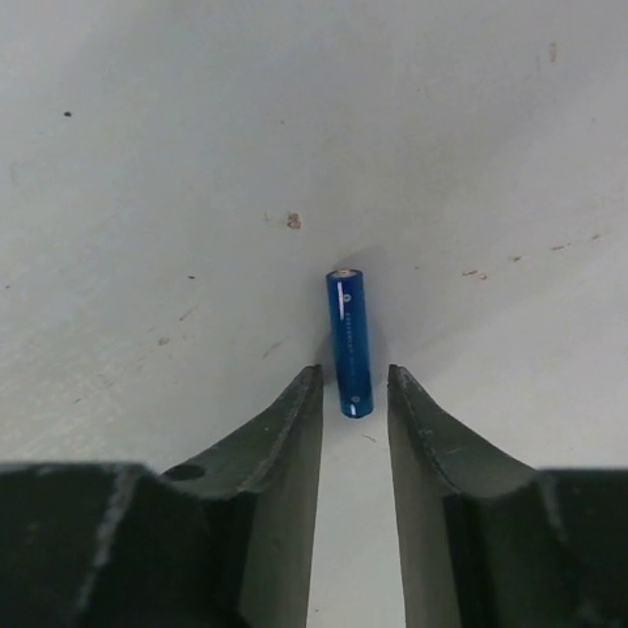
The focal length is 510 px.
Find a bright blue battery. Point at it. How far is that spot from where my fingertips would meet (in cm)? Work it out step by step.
Where the fingertips would meet: pixel (353, 374), depth ≈ 14.9 cm
Bright blue battery: pixel (344, 284), depth ≈ 13.8 cm
Forward = object depth - fingertip depth = 13.8 - 14.9 = -1.1 cm
Right of the fingertips ≈ -0.2 cm
Down from the fingertips ≈ -2.6 cm
Distance = √(forward² + right² + down²) = √((-1.1)² + (-0.2)² + (-2.6)²) = 2.8 cm
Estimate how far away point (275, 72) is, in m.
0.12
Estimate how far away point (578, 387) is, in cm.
18.5
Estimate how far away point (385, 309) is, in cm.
15.3
